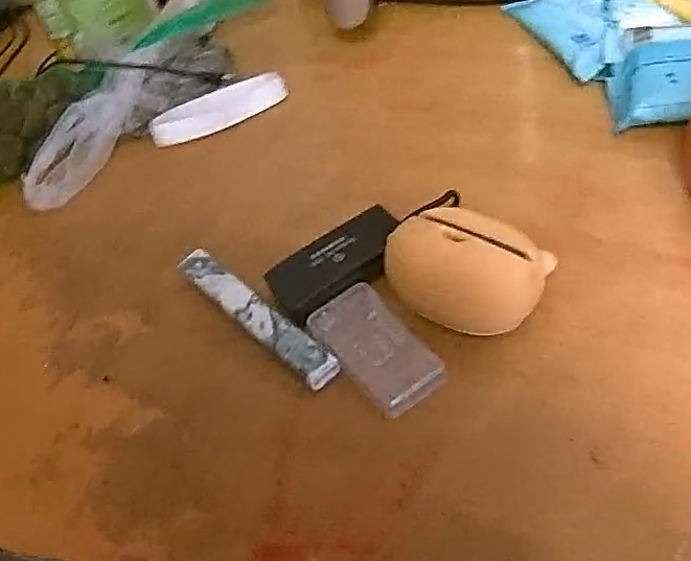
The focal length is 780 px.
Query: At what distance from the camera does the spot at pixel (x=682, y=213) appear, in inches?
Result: I'd estimate 14.2in.
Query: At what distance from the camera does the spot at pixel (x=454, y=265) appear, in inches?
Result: I'd estimate 12.5in.
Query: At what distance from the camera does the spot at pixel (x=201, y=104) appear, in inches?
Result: I'd estimate 20.2in.
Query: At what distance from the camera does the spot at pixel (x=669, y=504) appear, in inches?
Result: I'd estimate 10.5in.
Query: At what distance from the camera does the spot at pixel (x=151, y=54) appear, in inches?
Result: I'd estimate 21.3in.
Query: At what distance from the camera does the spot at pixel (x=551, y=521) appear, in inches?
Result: I'd estimate 10.8in.
